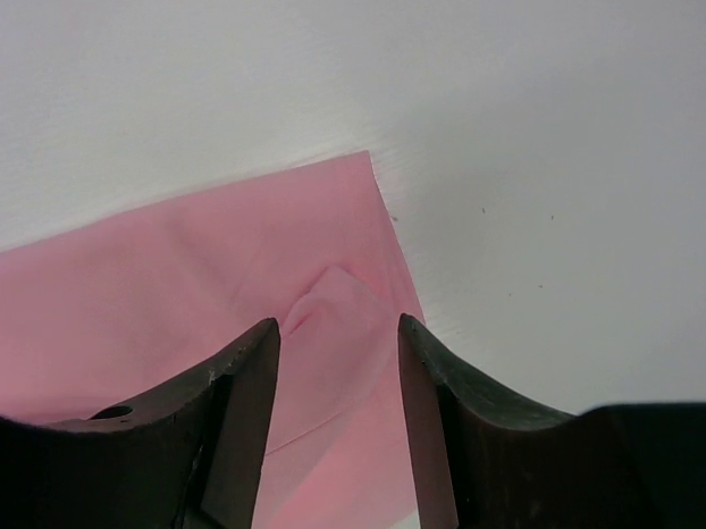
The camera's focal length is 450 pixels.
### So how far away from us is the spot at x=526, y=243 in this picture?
9.6 in

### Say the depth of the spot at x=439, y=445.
3.2 in

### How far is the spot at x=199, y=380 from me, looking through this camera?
3.6 in

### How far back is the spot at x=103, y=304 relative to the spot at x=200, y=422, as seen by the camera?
4.9 in

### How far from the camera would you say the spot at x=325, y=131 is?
8.5 in

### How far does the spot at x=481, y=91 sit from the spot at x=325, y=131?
3.4 in

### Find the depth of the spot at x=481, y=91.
9.1 in

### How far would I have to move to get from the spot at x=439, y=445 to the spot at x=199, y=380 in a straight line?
1.9 in

